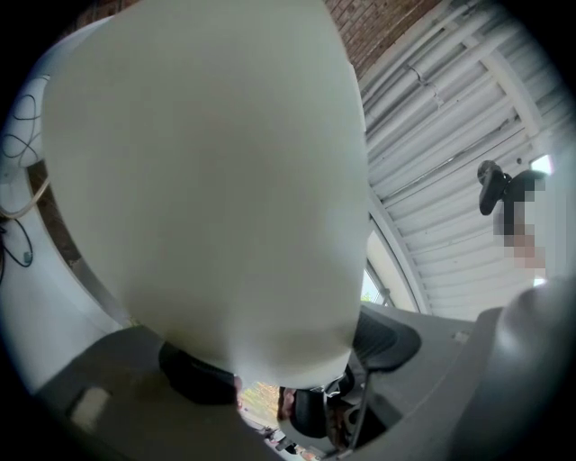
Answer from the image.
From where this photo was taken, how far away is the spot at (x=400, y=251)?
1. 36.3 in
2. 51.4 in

2

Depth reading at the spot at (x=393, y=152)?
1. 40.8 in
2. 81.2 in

1

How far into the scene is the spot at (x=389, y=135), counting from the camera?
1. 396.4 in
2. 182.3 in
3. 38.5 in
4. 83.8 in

3

